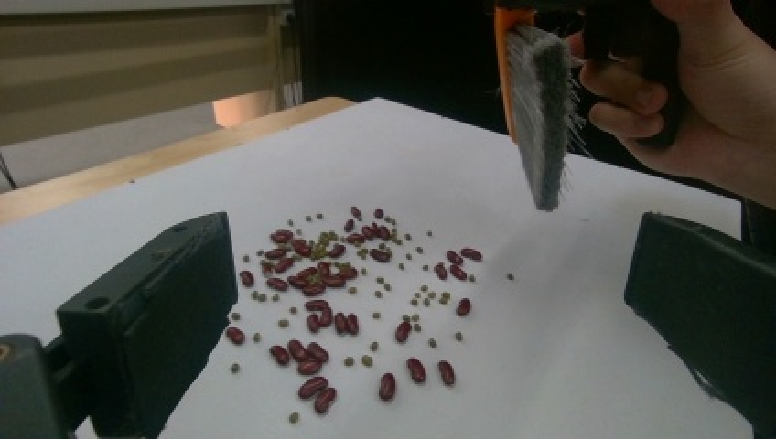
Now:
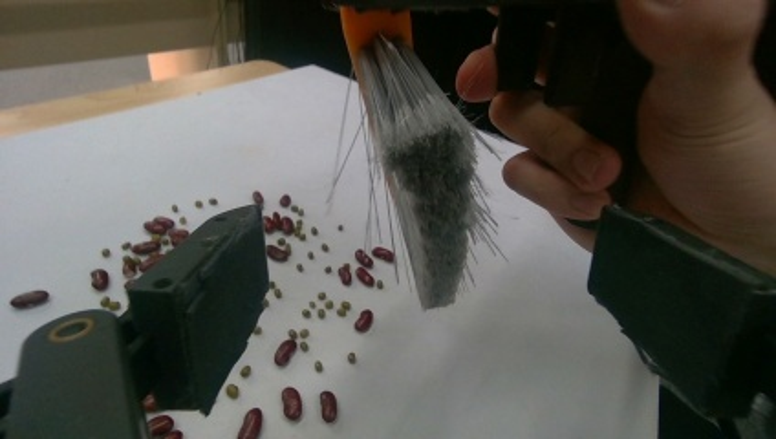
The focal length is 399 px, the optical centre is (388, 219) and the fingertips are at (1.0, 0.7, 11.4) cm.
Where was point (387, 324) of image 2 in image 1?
[483, 310]
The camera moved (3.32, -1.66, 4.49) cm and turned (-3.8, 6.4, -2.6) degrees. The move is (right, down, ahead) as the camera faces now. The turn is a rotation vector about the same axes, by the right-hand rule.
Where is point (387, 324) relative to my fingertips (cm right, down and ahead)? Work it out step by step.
In image 1: (483, 310)
Lens distortion: small
Without the rotation = (483, 310) rotated by (3.8, -6.4, 2.6) degrees = (433, 284)
Shift in x = 433 - 387 = 46 px
Pixels from centre = 433 - 388 = 45 px
Depth = (focal length * move right - pixels from centre * move ahead) / shift = (399 * 3.32 - 45 * 4.49) / 46 = (1324.68 - 202.05) / 46 = 1122.63 / 46 = 24.4 cm
Right of the camera = (x - centre x) * depth / focal length = (387 - 388) * 24.4 / 399 = -0.1 cm
Down from the camera = (y - centre y) * depth / focal length = (324 - 219) * 24.4 / 399 = 6.4 cm
From the fingertips = (right, down, depth) - fingertips = (-0.1, 6.4, 24.4) - (1.0, 0.7, 11.4) = (-1.1, 5.7, 13.0) cm
Between the fingers? no
